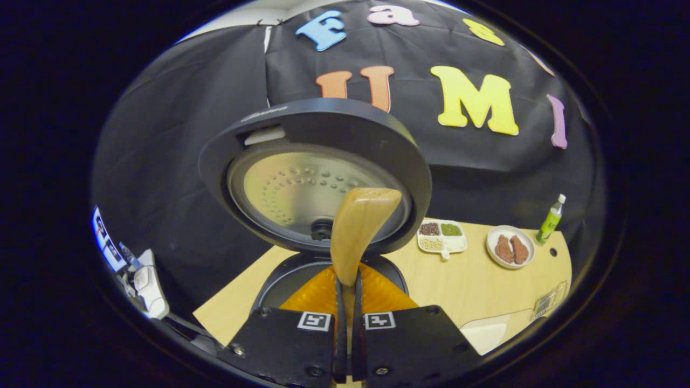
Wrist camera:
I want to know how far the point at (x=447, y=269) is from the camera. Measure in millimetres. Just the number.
374
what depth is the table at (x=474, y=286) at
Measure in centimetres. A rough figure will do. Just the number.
30
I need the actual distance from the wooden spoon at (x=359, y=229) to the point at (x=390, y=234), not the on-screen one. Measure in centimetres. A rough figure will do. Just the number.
11
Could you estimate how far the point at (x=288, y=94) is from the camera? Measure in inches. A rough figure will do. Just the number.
22
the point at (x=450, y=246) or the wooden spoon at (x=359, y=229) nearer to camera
wooden spoon at (x=359, y=229)
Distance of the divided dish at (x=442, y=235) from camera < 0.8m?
yes
